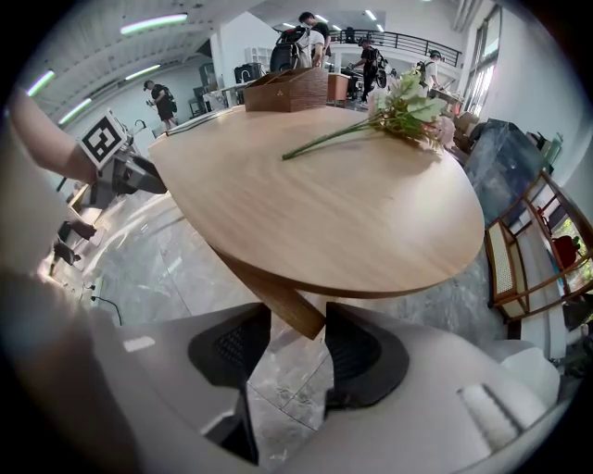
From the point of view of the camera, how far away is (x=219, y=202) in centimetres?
7.9

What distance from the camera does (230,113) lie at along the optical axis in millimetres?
361

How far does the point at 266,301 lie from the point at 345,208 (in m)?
0.071

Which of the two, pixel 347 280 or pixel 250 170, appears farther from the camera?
pixel 250 170

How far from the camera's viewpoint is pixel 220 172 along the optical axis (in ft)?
0.333

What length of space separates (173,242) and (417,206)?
0.889 meters

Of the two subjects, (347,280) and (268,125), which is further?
(268,125)

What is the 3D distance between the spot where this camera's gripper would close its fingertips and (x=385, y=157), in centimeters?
15.9

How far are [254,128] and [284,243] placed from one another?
0.219 m

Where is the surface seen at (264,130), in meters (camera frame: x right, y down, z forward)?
(-0.048, -0.145, 0.167)

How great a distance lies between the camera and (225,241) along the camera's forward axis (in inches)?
2.44

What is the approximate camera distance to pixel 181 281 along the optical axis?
0.468m

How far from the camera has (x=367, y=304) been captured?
1.408ft

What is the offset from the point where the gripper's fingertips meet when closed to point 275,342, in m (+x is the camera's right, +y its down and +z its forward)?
(-0.065, 0.286, 0.263)

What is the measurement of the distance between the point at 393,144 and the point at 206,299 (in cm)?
66.1

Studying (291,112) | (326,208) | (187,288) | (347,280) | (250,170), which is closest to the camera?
(347,280)

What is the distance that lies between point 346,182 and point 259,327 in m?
0.110

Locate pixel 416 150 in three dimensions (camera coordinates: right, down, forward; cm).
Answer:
(16.3, -11.6, 14.1)

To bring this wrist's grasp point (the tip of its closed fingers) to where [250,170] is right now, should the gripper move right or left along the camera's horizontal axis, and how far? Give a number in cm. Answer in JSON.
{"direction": "left", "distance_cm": 3.0}

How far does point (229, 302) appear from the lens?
17.24 inches

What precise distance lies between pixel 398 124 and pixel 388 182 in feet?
0.548

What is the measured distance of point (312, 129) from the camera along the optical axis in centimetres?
16.5

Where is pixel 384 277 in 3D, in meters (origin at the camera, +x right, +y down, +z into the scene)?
(0.035, 0.018, 0.050)

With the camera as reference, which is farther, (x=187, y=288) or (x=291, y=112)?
(x=187, y=288)

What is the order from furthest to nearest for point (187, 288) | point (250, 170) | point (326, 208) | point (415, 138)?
point (187, 288)
point (415, 138)
point (250, 170)
point (326, 208)

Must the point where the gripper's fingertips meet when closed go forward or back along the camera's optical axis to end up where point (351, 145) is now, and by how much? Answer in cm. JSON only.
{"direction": "forward", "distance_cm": 2.2}

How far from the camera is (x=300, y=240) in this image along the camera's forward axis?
2.43 inches
